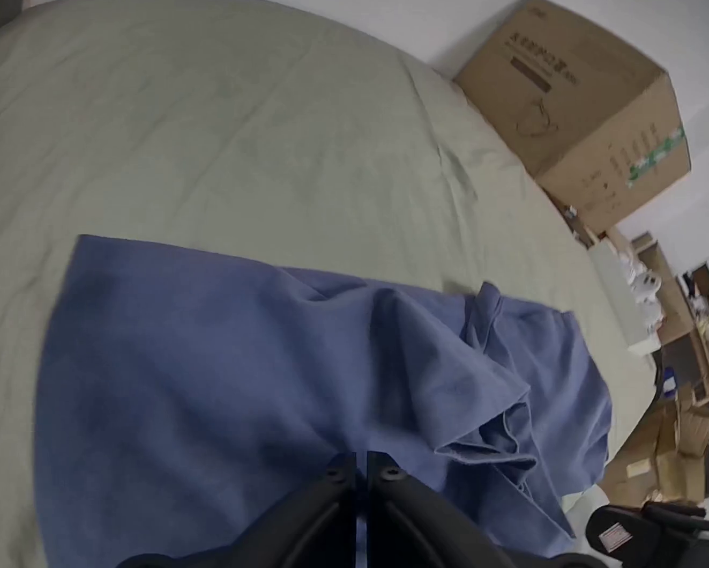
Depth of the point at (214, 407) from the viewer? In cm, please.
11.1 cm.
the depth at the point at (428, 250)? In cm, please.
24.5 cm.
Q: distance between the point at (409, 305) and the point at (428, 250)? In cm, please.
9.9 cm.
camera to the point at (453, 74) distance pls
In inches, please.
37.1 in.
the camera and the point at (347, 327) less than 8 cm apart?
No.
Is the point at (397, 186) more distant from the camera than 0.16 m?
Yes.
